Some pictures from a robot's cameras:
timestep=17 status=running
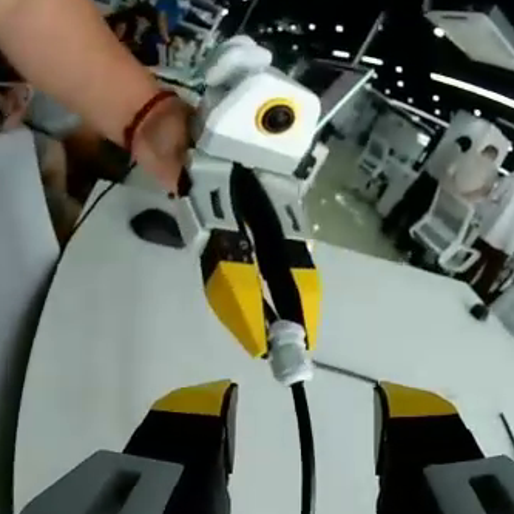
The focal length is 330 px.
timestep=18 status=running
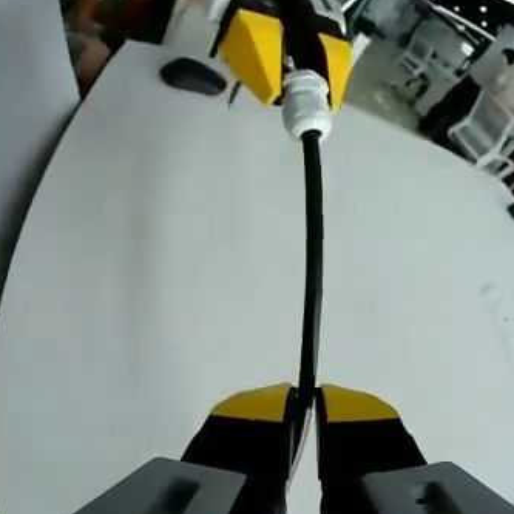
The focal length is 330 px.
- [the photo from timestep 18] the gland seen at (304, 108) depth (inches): 4.6
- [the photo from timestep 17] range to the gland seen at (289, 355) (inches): 5.3
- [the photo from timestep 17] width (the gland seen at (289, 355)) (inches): 0.7
